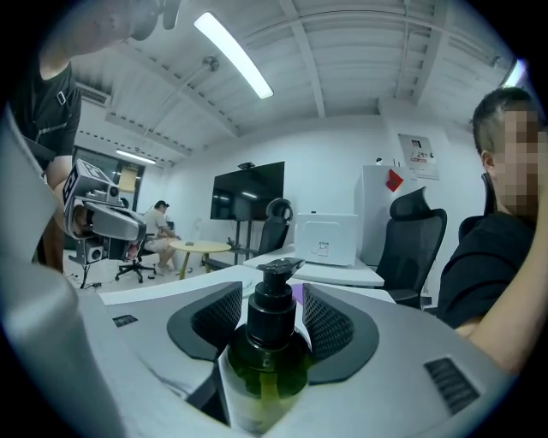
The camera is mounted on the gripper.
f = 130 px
[request] How far off is the spot at (162,261) from whoever took this picture?
[reply] approx. 181 cm
[request] I'm trying to figure out if the spot at (175,227) or the spot at (346,161) is closer to the camera. Which?
[reply] the spot at (346,161)
[request] Which of the spot at (268,136) and the spot at (354,119) is the camera farther from?
[reply] the spot at (268,136)
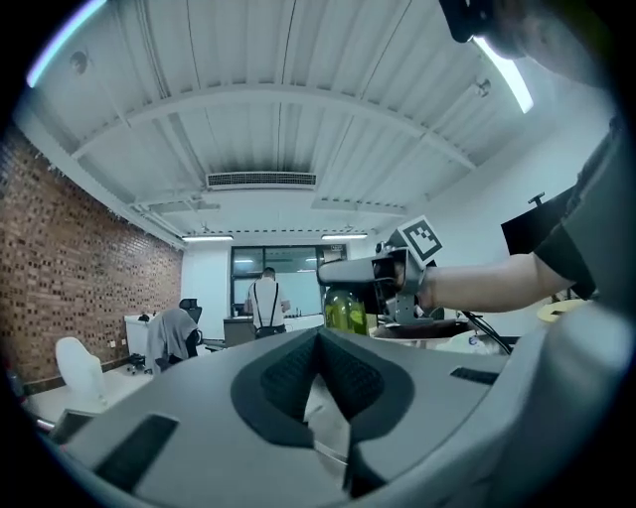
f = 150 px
[request] How far off is the spot at (210,212) from whoever took this picture?
[reply] approx. 319 cm
[request] I'm trying to figure out if the spot at (254,273) or the spot at (306,177) is closer to the camera. Which?
[reply] the spot at (306,177)
[request] Which of the spot at (384,220) and the spot at (447,170) is the camera farther from?
[reply] the spot at (384,220)
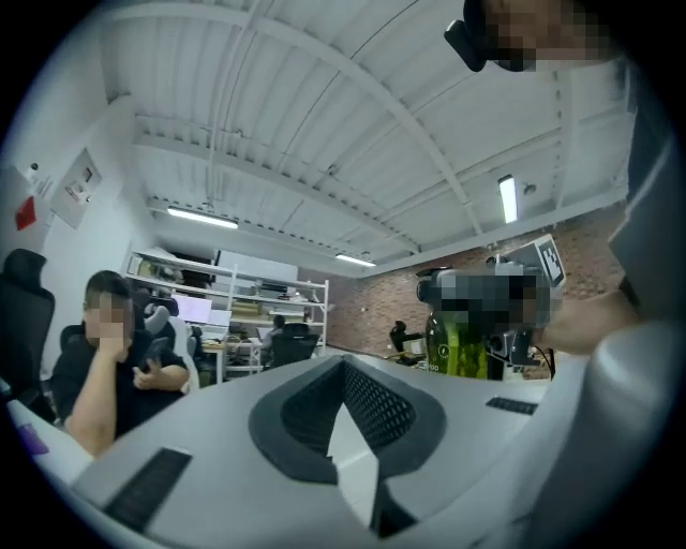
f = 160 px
[request] How far off is the spot at (342,241) from whoever took this picture?
[reply] approx. 485 cm
[request] I'm trying to figure out if the spot at (209,271) or the spot at (285,295) is closer to the camera. Which?
[reply] the spot at (209,271)
[request] Which of the spot at (382,192) and the spot at (464,246) is the camera farther from?
[reply] the spot at (464,246)
